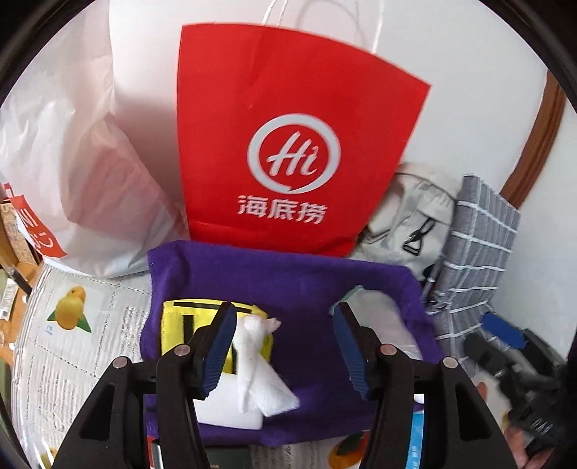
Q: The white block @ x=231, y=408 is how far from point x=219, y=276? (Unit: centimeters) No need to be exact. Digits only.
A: 15
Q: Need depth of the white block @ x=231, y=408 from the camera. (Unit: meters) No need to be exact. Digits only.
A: 0.14
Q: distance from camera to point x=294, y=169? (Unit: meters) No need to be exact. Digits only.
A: 0.20
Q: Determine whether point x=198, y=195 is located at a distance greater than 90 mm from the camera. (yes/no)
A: yes
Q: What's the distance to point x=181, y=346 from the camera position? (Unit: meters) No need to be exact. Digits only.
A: 0.08
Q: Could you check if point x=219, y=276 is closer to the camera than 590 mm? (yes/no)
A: yes
